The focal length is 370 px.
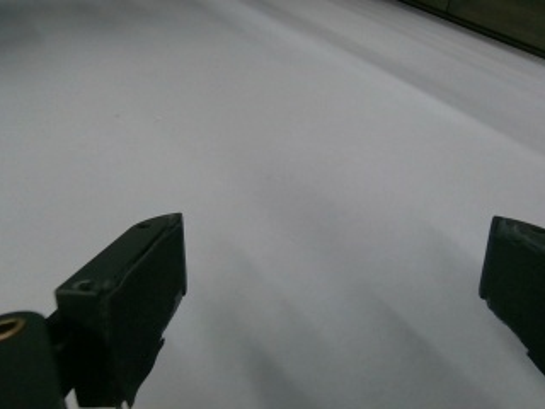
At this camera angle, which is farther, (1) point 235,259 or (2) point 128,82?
(2) point 128,82

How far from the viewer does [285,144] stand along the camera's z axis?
0.18 metres

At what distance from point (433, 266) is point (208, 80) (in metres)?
0.16

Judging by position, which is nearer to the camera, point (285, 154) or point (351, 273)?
point (351, 273)

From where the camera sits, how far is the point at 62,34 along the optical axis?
0.26 m

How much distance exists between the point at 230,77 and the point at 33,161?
4.28 inches

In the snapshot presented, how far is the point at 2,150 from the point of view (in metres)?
0.19

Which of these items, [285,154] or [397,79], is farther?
[397,79]

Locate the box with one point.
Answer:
[532, 21]

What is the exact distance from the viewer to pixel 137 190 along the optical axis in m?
0.17

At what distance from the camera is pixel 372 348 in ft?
0.39

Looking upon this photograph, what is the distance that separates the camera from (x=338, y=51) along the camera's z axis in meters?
0.22

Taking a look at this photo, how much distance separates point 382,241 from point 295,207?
0.124 ft

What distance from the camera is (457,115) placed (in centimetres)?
18.2

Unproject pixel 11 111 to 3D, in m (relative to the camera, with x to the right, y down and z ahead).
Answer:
(-0.142, -0.051, 0.209)

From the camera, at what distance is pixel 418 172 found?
161 mm

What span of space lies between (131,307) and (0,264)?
114 mm

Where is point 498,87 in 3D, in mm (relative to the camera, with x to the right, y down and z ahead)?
(123, -64, 193)
